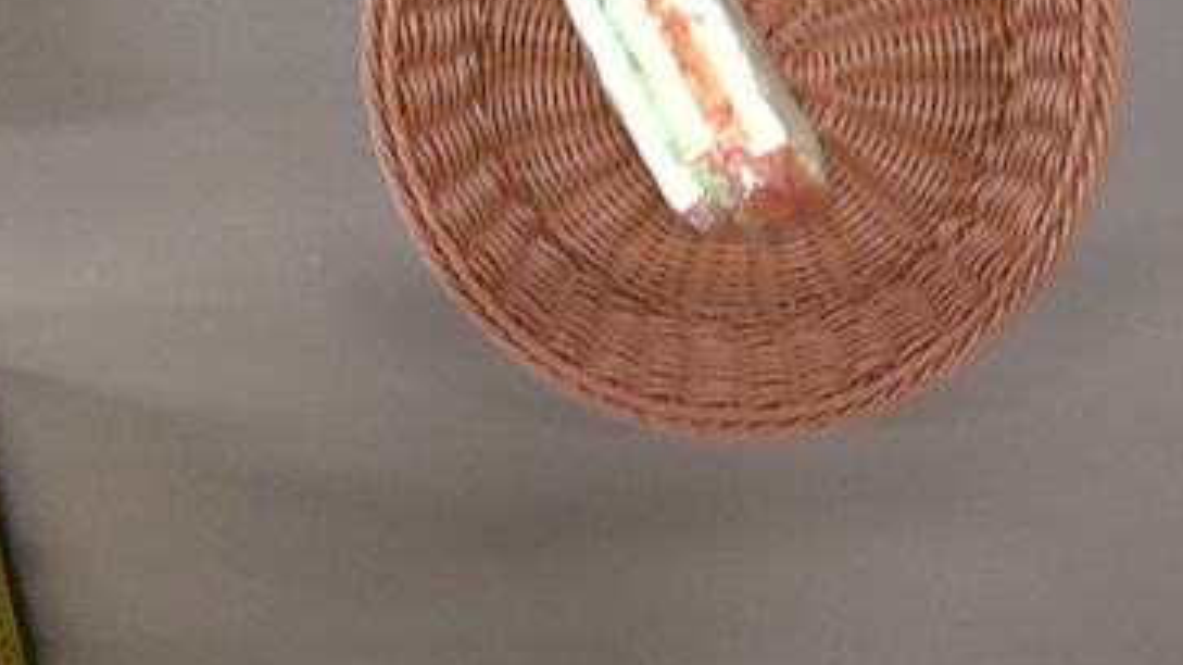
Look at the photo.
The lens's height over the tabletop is 56.7 cm.
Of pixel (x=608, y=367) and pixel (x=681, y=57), pixel (x=681, y=57) is higher.
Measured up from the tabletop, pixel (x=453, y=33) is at 2.7 cm.
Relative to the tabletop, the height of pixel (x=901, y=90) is 1.6 cm.
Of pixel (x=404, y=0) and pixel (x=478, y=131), pixel (x=478, y=131) is lower.
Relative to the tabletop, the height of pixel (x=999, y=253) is 4.4 cm.
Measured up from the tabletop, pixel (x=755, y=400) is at 4.7 cm.
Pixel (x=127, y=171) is 0.0 cm above the tabletop.
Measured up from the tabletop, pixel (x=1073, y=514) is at 0.0 cm.
